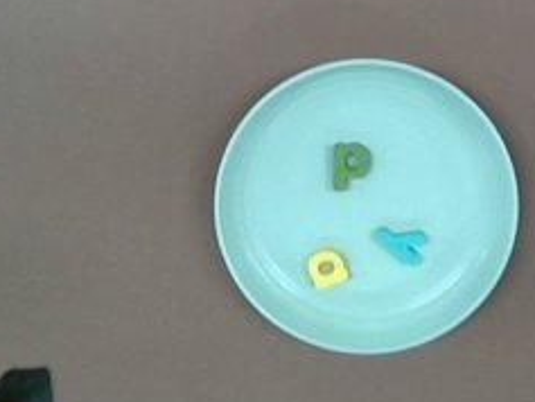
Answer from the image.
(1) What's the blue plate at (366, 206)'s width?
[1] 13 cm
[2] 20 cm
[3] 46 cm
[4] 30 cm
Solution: 2
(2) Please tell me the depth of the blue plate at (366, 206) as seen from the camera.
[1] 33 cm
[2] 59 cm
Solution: 2
